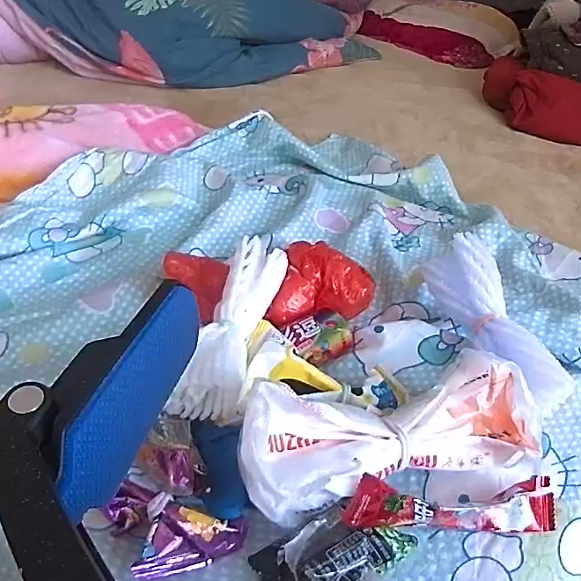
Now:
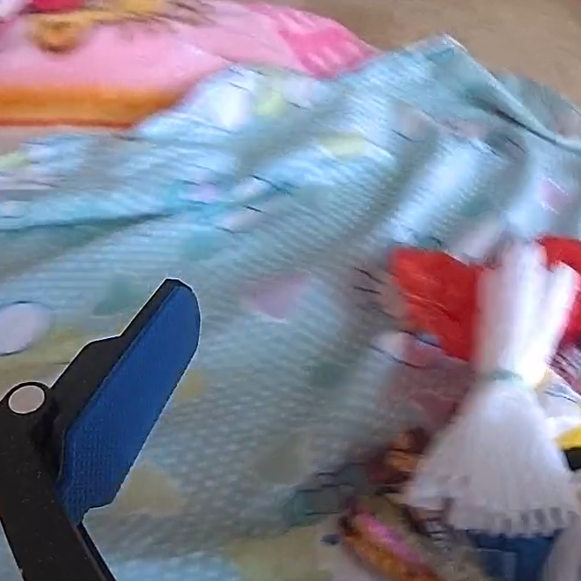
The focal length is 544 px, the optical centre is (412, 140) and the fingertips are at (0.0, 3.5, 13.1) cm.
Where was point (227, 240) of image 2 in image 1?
[72, 267]
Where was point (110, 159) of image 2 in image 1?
out of view
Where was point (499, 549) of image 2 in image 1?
[208, 441]
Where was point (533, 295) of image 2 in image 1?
[247, 270]
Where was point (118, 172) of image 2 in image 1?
out of view
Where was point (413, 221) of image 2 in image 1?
[202, 243]
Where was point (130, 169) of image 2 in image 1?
[8, 223]
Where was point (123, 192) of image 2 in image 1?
[2, 237]
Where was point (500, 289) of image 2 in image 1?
[228, 269]
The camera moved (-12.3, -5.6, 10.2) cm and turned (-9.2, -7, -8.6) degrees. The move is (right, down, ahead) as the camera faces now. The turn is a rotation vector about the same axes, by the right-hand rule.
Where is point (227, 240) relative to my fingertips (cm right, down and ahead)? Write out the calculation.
Match in image 1: (72, 267)
Lens distortion: too large to triangulate
Depth by eye: about 29.7 cm
Right of the camera: about -10.7 cm
Down from the camera: about 5.8 cm
Offset = (right, down, depth) - fingertips = (-10.7, 5.8, 29.7) - (0.0, 3.5, 13.1) = (-10.7, 2.3, 16.6) cm
Between the fingers? no
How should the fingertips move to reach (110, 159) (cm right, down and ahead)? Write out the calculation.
Match in image 1: out of view, so can't triangulate
Depth by eye: about 29.8 cm
Right of the camera: about -18.6 cm
Down from the camera: about 1.2 cm
Offset = (right, down, depth) - fingertips = (-18.6, 1.2, 29.8) - (0.0, 3.5, 13.1) = (-18.6, -2.3, 16.7) cm
Between the fingers? no
